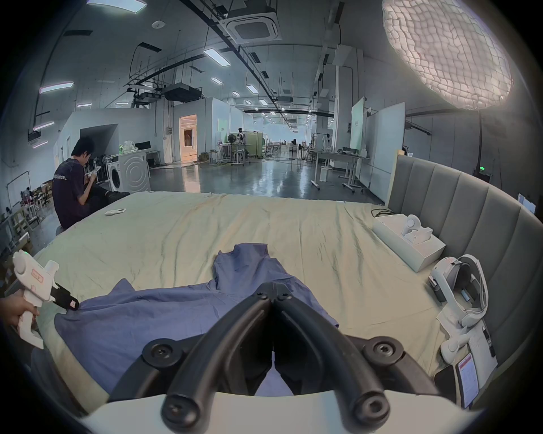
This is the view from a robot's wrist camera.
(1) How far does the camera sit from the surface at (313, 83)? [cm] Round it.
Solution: 554 cm.
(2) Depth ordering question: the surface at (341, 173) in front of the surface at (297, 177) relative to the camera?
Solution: No.
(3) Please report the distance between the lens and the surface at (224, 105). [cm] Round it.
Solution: 609 cm.
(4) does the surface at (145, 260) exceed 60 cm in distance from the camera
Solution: No.
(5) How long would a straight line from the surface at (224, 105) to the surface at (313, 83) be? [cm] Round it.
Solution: 427 cm.
